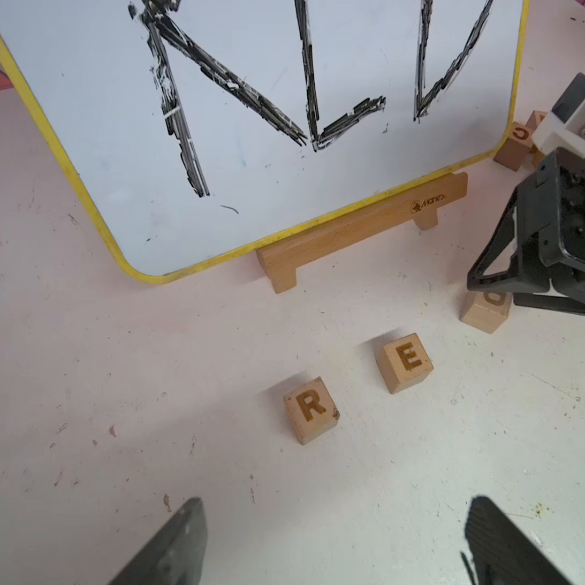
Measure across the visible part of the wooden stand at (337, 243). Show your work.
Physical size ≈ 18.4 cm
Edges: (265, 272), (466, 192)
Size in the image = √((466 − 265)² + (272 − 192)²) = 216 px
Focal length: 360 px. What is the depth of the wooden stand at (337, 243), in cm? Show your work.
Depth = focal length × physical size / size in the image = 360 × 18.4 / 216 = 30.7 cm
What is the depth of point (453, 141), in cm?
30.9
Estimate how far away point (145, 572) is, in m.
0.069
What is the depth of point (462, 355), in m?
0.301
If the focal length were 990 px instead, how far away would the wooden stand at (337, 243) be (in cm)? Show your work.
Depth = focal length × physical size / size in the image = 990 × 18.4 / 216 = 84.3 cm
